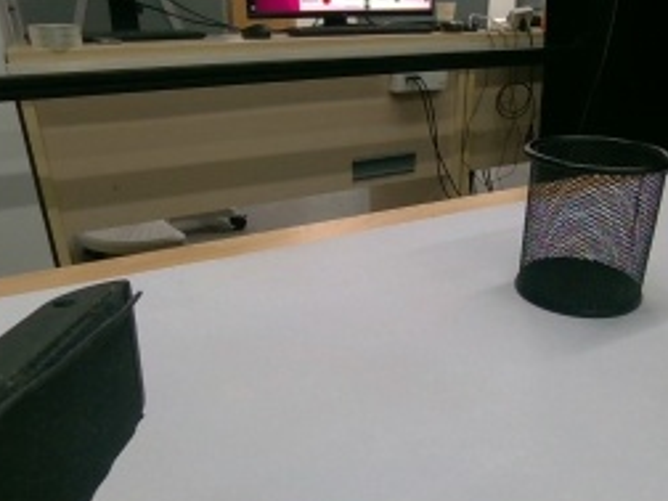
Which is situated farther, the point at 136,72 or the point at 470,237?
the point at 136,72

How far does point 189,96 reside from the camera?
141.7 centimetres

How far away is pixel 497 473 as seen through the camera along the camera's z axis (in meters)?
0.237

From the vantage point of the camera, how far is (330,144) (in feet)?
5.328

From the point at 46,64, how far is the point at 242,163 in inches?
19.74

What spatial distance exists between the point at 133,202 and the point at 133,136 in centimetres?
16.7

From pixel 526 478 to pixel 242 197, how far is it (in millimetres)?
1406

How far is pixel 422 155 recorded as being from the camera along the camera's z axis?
1755mm

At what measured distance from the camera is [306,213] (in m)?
2.245

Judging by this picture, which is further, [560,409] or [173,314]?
[173,314]

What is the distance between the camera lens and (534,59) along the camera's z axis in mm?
1406

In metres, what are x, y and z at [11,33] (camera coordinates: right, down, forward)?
(-0.754, -0.510, 1.382)

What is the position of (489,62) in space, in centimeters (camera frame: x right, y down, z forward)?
(36.9, -44.6, 136.2)

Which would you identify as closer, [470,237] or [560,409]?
[560,409]

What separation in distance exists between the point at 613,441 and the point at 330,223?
15.02 inches

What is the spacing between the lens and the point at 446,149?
1771 millimetres

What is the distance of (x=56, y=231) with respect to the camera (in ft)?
4.557

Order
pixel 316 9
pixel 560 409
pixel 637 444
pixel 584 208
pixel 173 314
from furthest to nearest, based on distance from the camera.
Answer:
pixel 316 9
pixel 173 314
pixel 584 208
pixel 560 409
pixel 637 444

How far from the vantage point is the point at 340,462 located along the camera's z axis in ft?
0.813

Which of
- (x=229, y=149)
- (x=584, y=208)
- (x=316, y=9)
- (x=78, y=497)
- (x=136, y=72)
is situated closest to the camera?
(x=78, y=497)

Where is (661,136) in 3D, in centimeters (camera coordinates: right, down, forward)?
(91.1, -31.7, 156.7)

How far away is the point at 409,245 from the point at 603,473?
0.269 meters

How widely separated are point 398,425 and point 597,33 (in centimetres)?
146.9
